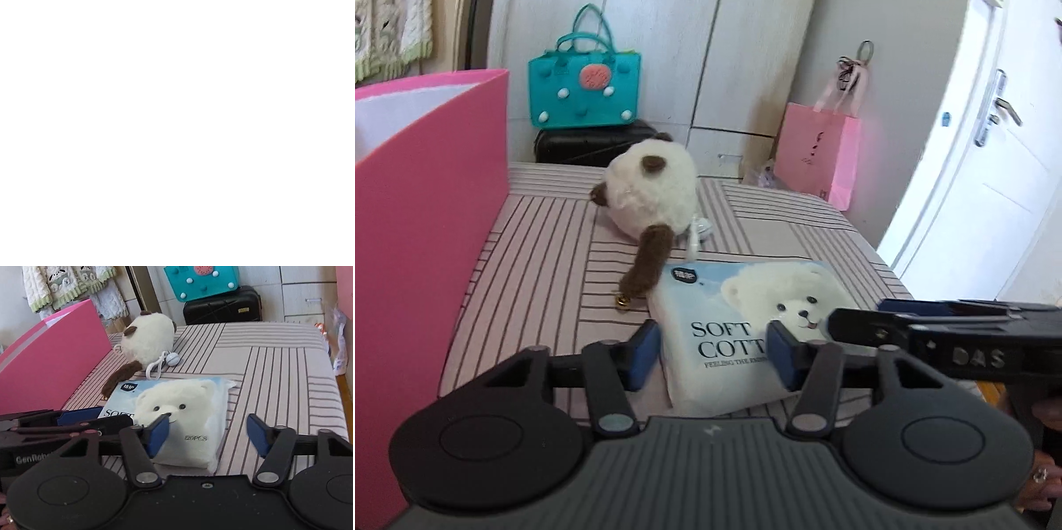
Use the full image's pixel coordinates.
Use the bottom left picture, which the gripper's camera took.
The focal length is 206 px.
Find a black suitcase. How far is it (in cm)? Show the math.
Position in the image: (223, 306)
Edges: (183, 307), (261, 302)
Apparent size = √((261 − 183)² + (307 − 302)²) = 78 px
Physical size ≈ 33.6 cm
Depth = focal length × physical size / apparent size = 206 × 33.6 / 78 = 88.7 cm
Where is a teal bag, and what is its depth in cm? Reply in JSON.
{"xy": [201, 270], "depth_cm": 76.3}
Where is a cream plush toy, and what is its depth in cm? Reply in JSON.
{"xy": [149, 341], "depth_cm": 24.2}
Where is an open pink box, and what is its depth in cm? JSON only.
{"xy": [45, 357], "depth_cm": 21.8}
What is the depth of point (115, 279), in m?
1.116
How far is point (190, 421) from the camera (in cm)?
15.8
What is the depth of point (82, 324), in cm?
28.4
